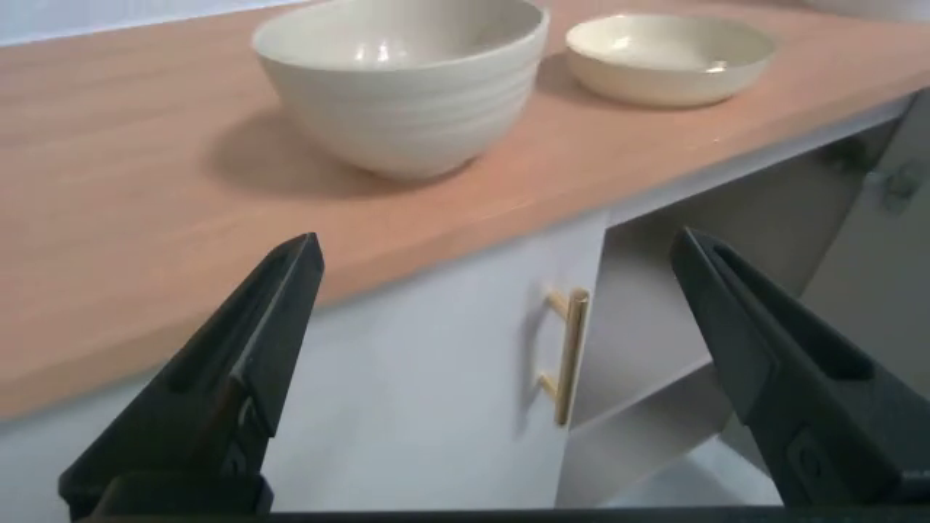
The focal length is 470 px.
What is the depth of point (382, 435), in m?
0.302
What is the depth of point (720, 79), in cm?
28.7
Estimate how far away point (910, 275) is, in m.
0.487
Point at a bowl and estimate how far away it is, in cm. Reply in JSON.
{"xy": [409, 86], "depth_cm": 18.4}
